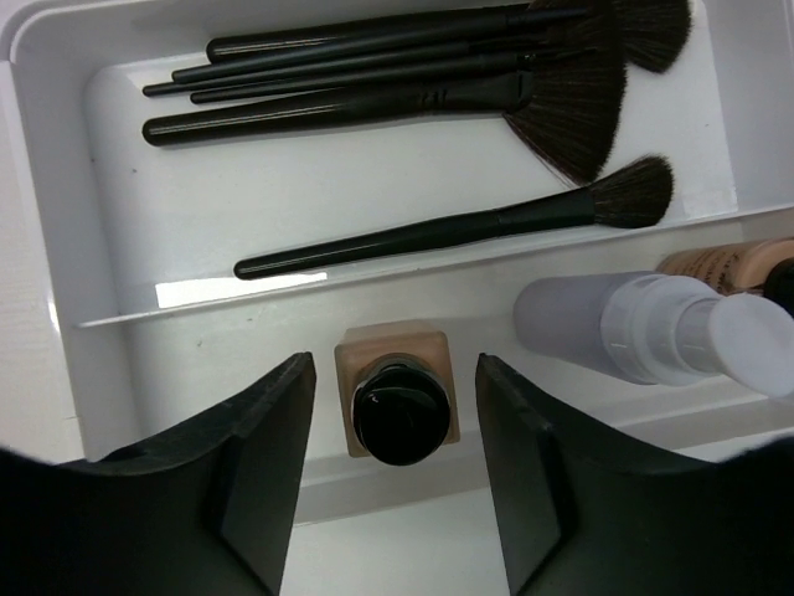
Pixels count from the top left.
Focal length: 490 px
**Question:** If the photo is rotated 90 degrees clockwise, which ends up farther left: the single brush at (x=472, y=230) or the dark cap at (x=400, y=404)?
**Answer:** the dark cap

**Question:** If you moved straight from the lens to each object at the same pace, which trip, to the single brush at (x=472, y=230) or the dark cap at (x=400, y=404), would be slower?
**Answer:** the single brush

